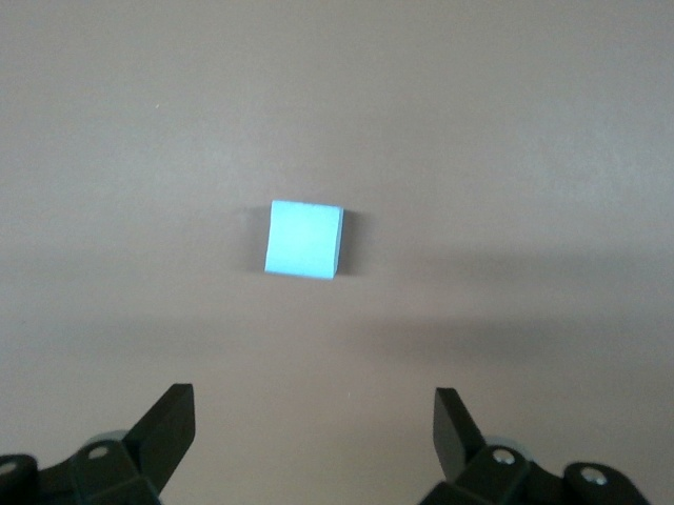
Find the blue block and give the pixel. <303, 240>
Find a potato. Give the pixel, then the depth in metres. I don't see the potato anywhere in the frame.
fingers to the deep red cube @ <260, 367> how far This photo doesn't show any deep red cube.
